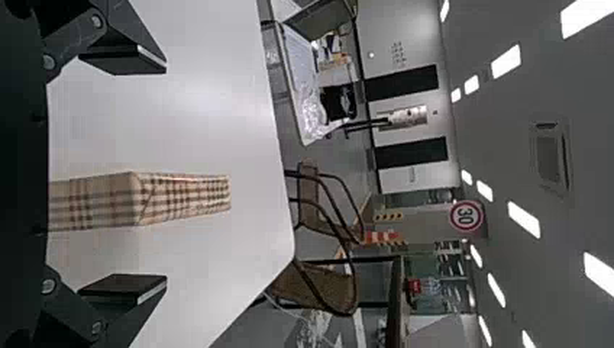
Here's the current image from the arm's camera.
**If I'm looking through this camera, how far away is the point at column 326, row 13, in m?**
1.20 metres

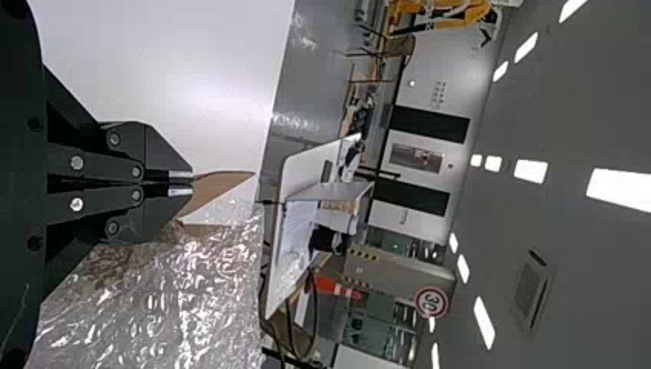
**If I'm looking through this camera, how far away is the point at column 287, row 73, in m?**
2.70 metres

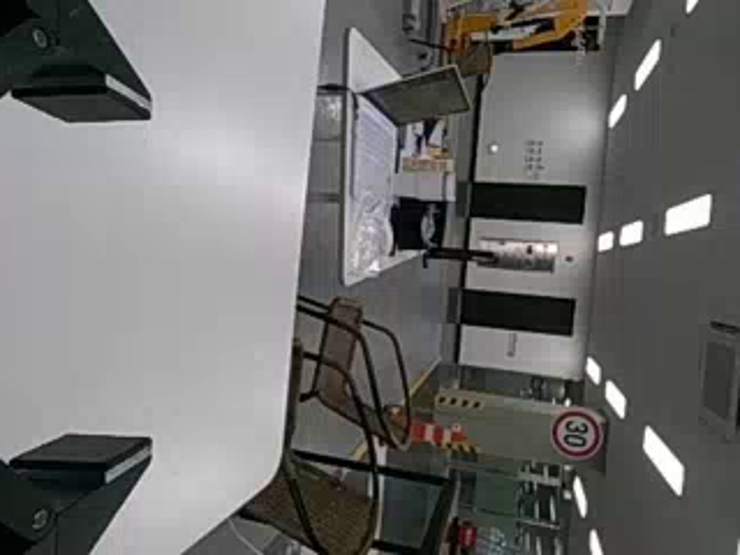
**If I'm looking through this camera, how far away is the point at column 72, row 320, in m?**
0.36 metres

